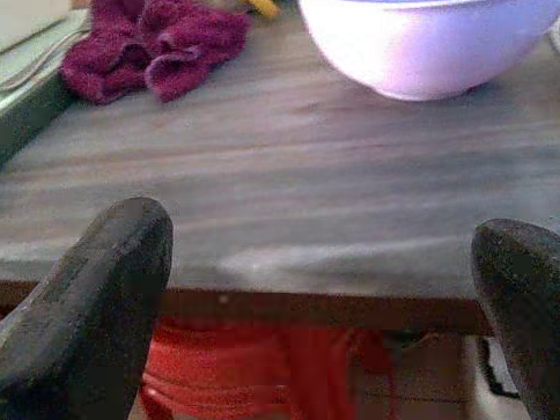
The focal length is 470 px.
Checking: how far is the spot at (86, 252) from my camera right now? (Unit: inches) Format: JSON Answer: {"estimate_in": 3}
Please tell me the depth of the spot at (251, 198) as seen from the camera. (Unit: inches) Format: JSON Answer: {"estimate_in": 9}
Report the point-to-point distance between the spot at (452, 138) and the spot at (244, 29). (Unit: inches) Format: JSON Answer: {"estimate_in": 8}
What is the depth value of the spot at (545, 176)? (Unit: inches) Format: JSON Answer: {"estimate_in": 8}
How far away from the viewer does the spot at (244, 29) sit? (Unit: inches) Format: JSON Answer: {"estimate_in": 14}
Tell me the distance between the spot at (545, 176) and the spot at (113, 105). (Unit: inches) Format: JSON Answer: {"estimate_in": 10}
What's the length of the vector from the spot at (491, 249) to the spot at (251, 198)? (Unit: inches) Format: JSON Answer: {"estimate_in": 5}
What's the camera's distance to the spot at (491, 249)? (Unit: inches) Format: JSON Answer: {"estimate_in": 4}
